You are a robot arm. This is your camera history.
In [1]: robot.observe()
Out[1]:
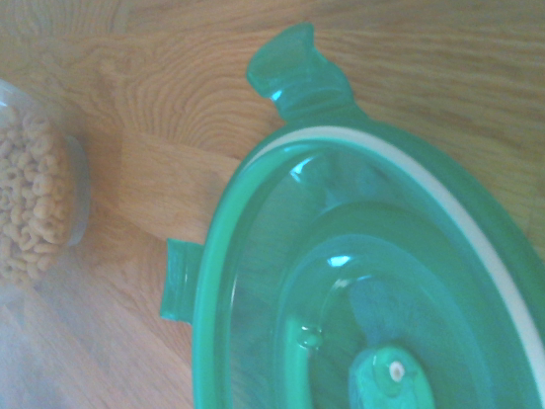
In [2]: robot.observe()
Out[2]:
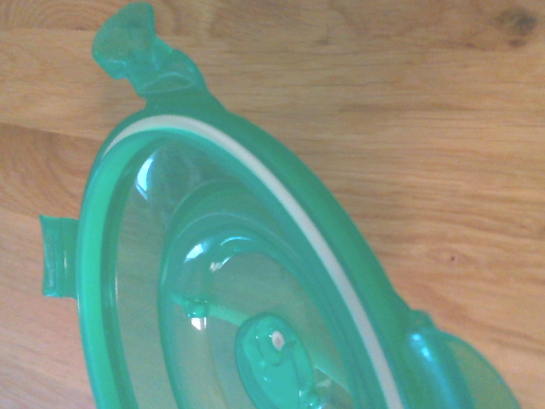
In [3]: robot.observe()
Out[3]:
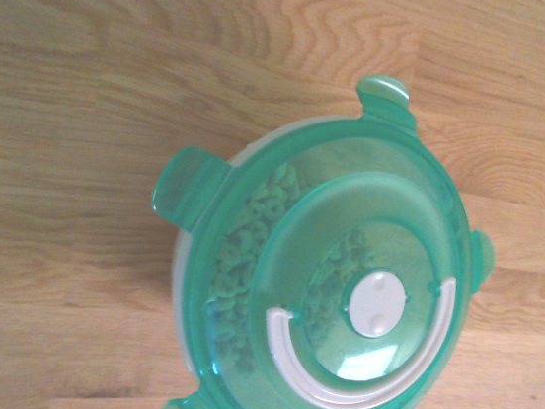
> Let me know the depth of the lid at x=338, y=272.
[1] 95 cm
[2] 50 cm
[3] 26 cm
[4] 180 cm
3
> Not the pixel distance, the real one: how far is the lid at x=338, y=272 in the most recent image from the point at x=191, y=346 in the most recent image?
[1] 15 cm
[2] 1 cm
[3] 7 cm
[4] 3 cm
3
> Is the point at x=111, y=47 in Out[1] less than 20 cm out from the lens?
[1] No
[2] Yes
1
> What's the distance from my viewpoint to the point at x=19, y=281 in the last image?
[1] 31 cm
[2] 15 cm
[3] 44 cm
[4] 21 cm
1
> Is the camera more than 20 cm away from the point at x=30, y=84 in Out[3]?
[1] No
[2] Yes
2
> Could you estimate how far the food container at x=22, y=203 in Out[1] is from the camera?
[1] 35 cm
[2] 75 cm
1
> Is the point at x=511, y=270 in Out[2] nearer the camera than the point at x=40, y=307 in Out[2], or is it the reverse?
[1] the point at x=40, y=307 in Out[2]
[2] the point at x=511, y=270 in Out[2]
2
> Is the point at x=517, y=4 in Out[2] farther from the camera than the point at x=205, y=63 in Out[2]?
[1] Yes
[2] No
2
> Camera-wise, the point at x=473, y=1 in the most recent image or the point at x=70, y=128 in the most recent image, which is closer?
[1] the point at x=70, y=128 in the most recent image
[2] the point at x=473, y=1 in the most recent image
1
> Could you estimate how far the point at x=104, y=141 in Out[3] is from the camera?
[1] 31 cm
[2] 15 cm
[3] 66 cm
1
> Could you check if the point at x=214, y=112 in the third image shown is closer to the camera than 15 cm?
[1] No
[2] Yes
1
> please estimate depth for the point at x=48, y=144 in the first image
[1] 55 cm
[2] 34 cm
2
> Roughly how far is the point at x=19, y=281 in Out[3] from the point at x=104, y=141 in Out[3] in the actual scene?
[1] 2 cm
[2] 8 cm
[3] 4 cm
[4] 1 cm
2
